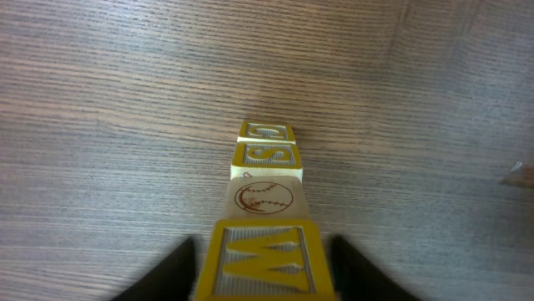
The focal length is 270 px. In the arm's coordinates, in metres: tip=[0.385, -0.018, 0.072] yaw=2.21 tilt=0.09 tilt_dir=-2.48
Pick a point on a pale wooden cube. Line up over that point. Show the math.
Pale wooden cube: pixel (262, 196)
Spot straight below the gripper: (266, 157)
Error right in the image ≈ -0.002 m
Error up in the image ≈ 0.016 m (measured in the arm's xy plane; from this camera angle, the point appears below the landing spot)
Image right, in the arm's axes = (cos(yaw), sin(yaw)) = (cos(2.21), sin(2.21)) = (-0.597, 0.803)
Image up, in the arm's axes = (-sin(yaw), cos(yaw)) = (-0.803, -0.597)
Move = error right × image right + error up × image up = -0.002 × (-0.597, 0.803) + 0.016 × (-0.803, -0.597) = (-0.012, -0.011) m
Goal = tip + move = (0.385, -0.018) + (-0.012, -0.011) = (0.373, -0.029) m
Length of the move = √((-0.012)² + (-0.011)²) = 0.016 m
Lined up to begin with (within 0.02 m)? 0.016 < 0.02, so yes
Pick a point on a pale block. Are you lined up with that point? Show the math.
Pale block: pixel (259, 132)
Spot straight below the gripper: (266, 157)
Error right in the image ≈ -0.005 m
Error up in the image ≈ 0.022 m
Image right, in the arm's axes = (cos(yaw), sin(yaw)) = (cos(2.21), sin(2.21)) = (-0.597, 0.803)
Image up, in the arm's axes = (-sin(yaw), cos(yaw)) = (-0.803, -0.597)
Move = error right × image right + error up × image up = -0.005 × (-0.597, 0.803) + 0.022 × (-0.803, -0.597) = (-0.015, -0.017) m
Goal = tip + move = (0.385, -0.018) + (-0.015, -0.017) = (0.370, -0.035) m
Length of the move = √((-0.015)² + (-0.017)²) = 0.023 m
Lined up (within 0.02 m)? 0.023 ≥ 0.02, so no
